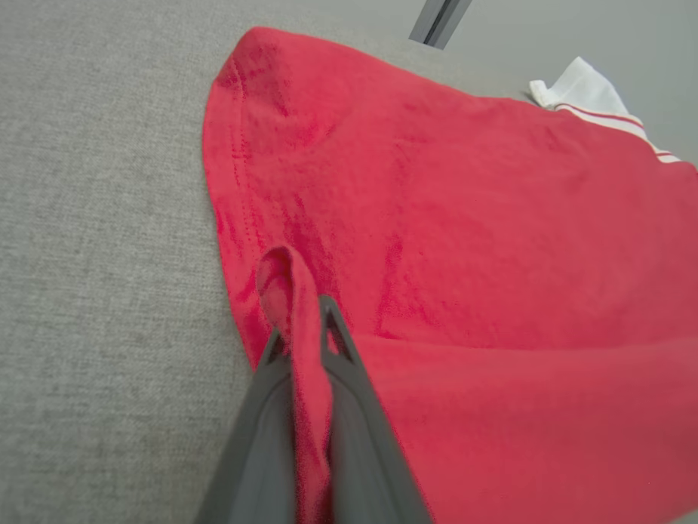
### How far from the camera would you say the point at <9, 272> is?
0.099m

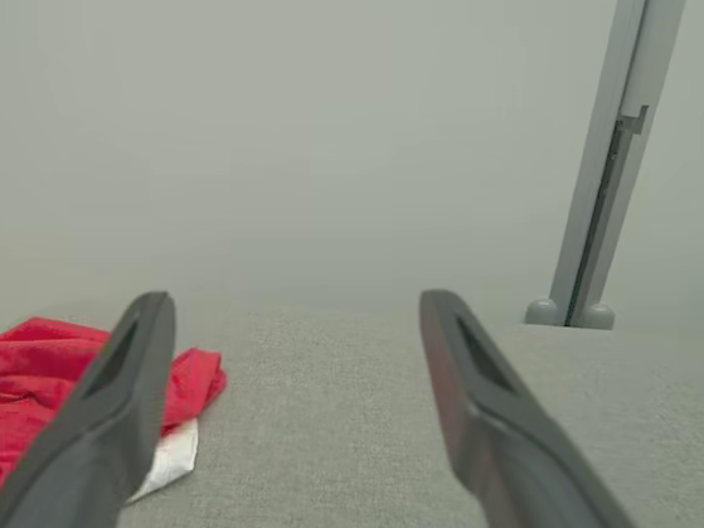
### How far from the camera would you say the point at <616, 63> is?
0.732m

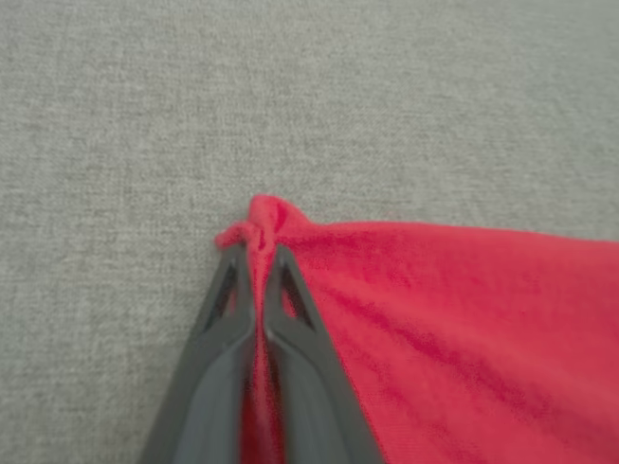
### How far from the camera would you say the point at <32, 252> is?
0.097m

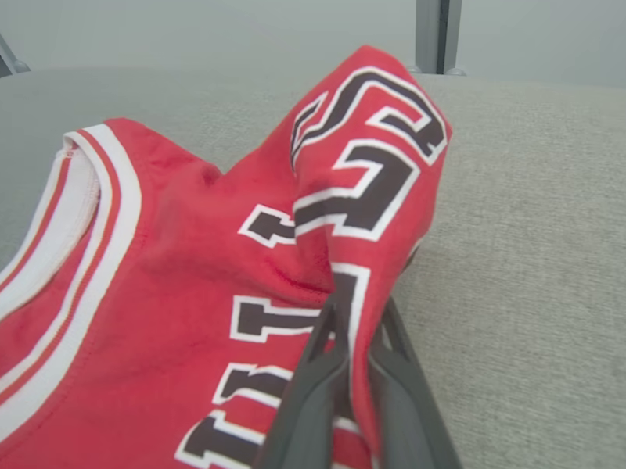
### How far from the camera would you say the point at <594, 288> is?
0.152m

